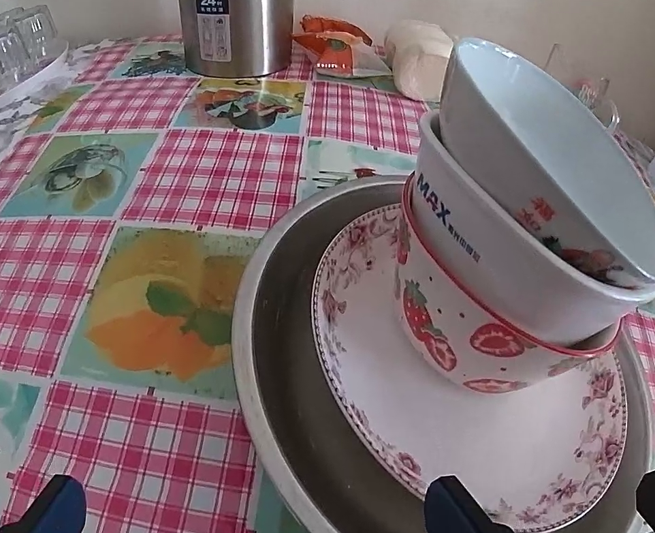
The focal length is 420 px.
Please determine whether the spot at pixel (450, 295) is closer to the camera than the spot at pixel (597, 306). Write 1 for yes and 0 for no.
0

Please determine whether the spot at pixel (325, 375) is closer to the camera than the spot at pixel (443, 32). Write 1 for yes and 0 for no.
1

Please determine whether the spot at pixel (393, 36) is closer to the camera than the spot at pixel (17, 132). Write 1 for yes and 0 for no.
0

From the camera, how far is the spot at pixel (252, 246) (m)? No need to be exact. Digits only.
0.27

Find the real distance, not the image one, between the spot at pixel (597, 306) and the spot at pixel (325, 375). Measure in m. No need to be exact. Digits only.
0.10

